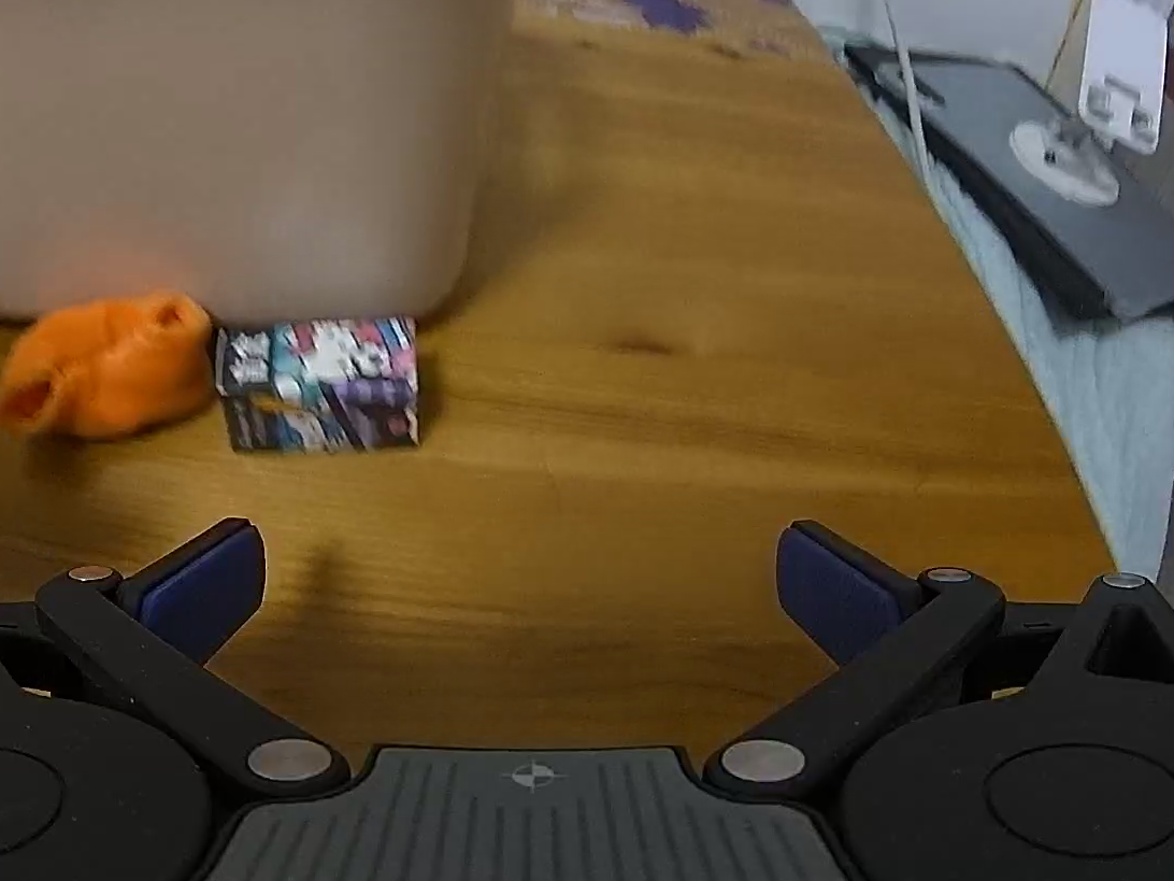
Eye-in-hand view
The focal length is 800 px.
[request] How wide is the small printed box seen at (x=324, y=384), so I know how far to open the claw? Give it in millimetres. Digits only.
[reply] 34
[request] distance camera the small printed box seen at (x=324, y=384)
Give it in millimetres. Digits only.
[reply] 193
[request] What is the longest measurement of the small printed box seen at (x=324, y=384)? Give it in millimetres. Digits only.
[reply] 51
